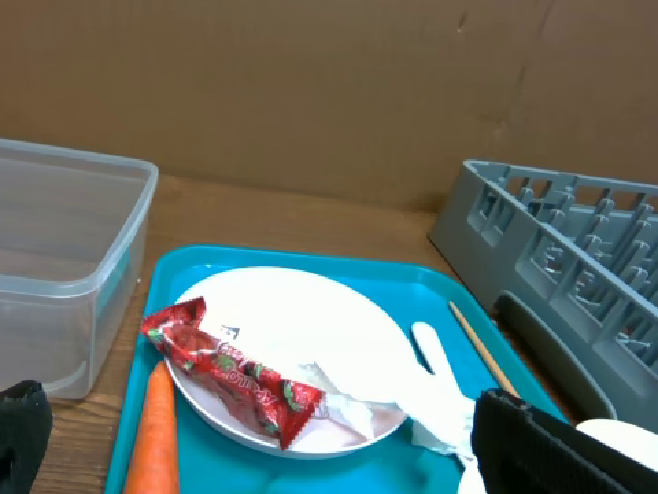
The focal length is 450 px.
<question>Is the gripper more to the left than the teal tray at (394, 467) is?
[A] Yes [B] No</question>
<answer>A</answer>
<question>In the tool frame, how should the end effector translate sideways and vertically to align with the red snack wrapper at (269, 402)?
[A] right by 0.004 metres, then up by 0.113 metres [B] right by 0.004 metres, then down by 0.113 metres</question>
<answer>B</answer>
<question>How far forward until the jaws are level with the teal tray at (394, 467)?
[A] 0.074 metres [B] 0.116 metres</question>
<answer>B</answer>
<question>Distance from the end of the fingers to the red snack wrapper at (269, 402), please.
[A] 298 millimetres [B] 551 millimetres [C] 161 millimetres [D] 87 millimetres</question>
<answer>C</answer>
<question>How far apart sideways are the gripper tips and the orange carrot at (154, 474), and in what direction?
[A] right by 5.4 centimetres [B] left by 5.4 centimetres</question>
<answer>B</answer>
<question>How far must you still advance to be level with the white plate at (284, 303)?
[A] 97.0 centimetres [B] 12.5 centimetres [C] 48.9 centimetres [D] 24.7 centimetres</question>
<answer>D</answer>
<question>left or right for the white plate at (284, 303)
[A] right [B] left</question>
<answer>A</answer>
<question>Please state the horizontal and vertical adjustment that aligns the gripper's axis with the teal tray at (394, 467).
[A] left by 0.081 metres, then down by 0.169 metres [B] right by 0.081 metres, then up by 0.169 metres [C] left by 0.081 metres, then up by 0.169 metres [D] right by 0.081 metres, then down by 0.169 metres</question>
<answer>D</answer>
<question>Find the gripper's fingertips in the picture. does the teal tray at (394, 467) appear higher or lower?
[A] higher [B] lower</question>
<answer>B</answer>
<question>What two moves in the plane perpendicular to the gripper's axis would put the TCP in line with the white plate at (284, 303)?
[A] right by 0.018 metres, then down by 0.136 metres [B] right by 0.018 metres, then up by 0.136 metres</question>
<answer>A</answer>
